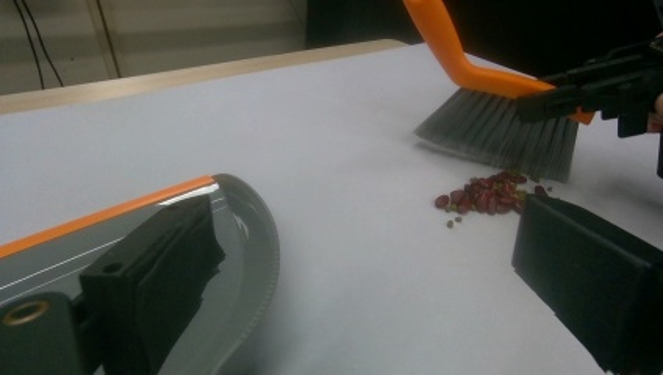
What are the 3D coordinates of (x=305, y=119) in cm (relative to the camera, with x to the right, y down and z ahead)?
(-2.7, -7.0, 35.0)

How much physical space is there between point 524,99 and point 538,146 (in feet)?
0.242

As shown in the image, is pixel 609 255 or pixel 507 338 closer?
pixel 609 255

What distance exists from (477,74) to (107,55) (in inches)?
55.12

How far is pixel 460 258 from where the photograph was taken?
22.3cm

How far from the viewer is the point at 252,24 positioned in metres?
1.525

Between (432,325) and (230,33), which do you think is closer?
(432,325)

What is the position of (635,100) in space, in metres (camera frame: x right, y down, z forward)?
(0.218, -0.062, 0.242)

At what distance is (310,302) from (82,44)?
1414 millimetres

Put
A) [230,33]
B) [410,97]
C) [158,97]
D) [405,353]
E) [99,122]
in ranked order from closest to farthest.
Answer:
[405,353] → [99,122] → [158,97] → [410,97] → [230,33]

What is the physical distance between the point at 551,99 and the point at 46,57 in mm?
1394

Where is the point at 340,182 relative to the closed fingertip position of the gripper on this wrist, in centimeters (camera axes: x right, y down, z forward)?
(-0.3, -1.2, 15.9)

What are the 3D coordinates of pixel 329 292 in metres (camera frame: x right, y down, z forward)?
(-0.002, 0.060, 0.192)

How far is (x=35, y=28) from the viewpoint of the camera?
1.038 m

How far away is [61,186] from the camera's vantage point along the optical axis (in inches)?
9.18

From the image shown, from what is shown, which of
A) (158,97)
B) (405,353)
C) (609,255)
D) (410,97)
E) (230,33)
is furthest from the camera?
(230,33)

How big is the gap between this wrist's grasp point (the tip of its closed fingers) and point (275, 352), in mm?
94

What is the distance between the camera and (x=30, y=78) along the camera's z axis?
42.60 inches

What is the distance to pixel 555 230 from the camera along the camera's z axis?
7.5 centimetres

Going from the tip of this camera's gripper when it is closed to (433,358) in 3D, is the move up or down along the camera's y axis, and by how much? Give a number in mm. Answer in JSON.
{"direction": "down", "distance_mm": 78}

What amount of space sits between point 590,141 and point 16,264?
516 millimetres

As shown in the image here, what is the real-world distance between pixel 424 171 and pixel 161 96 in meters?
0.277

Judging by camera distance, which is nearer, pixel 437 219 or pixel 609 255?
pixel 609 255

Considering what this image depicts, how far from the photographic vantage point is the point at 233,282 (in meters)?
0.188

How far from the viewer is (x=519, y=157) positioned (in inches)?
12.54

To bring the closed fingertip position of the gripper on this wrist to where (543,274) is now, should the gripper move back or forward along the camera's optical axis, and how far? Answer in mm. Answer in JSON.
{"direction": "back", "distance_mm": 35}

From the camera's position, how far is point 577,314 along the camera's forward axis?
6.9 centimetres
